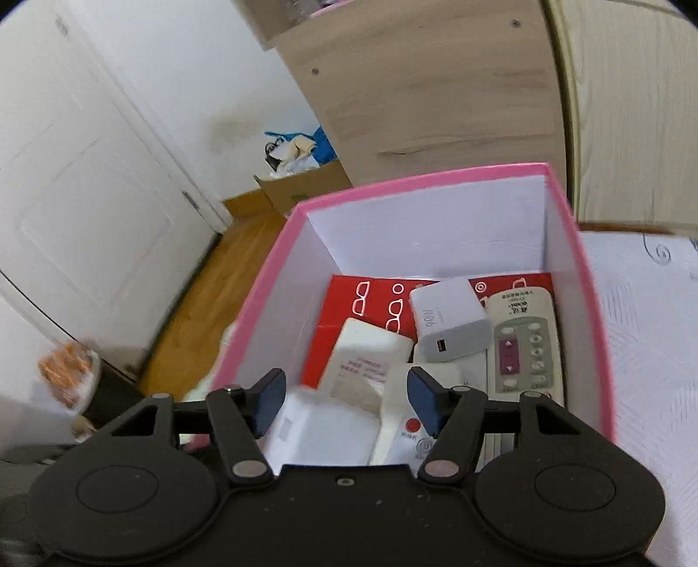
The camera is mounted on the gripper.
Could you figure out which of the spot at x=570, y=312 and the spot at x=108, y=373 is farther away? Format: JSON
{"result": "spot at x=108, y=373"}
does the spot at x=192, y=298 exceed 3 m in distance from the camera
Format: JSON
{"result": false}
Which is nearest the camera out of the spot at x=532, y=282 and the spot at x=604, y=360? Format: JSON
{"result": "spot at x=604, y=360"}
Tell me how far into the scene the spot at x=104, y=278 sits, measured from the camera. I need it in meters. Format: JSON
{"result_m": 0.949}
